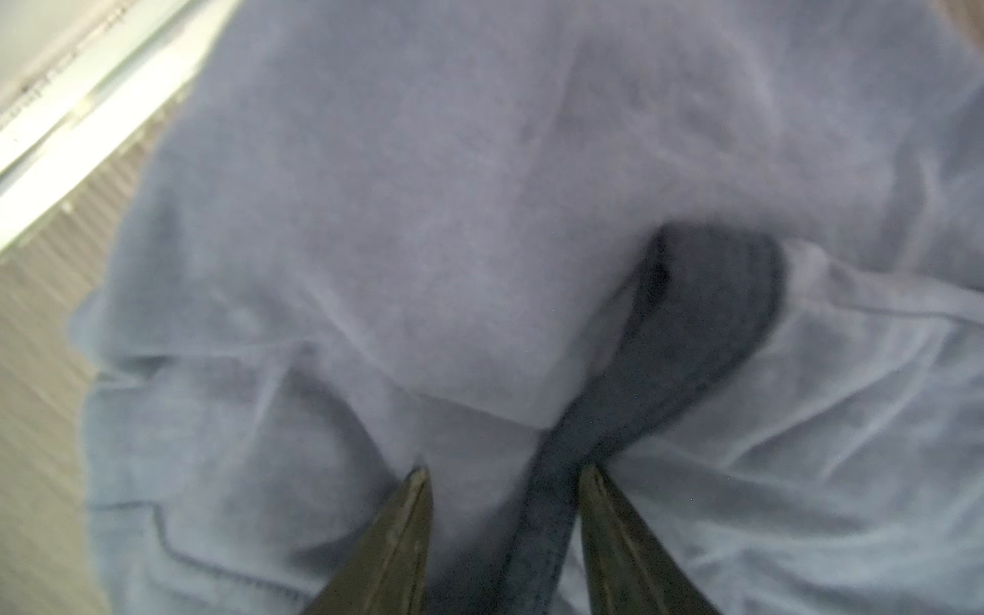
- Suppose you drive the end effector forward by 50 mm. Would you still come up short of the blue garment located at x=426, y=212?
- Nope
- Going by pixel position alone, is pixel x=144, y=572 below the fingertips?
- Yep
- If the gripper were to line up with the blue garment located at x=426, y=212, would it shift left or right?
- Left
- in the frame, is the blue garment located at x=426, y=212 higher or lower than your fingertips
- Higher
